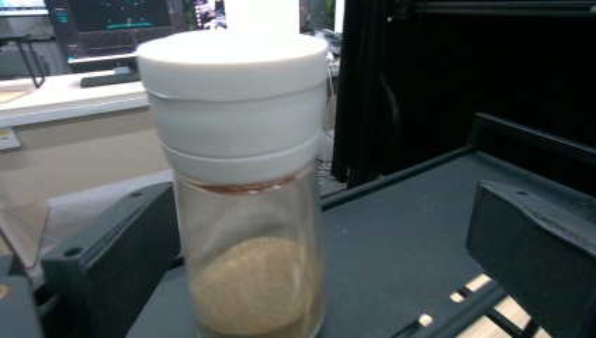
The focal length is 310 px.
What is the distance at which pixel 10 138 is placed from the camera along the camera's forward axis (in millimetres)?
1152

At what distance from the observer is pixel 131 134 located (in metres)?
1.363

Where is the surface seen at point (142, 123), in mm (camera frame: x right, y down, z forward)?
(-700, -207, 1366)

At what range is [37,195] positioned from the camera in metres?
1.263

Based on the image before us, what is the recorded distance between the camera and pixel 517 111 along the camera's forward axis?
91.4 cm

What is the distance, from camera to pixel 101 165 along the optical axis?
1.350 m

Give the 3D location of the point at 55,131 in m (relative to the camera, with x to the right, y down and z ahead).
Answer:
(-0.965, -0.150, 1.203)

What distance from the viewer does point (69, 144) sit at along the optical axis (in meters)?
1.248

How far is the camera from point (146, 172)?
1.471 meters

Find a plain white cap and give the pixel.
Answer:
(238, 117)

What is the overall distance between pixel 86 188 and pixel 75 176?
70 millimetres

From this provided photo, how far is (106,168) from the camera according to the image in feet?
4.475
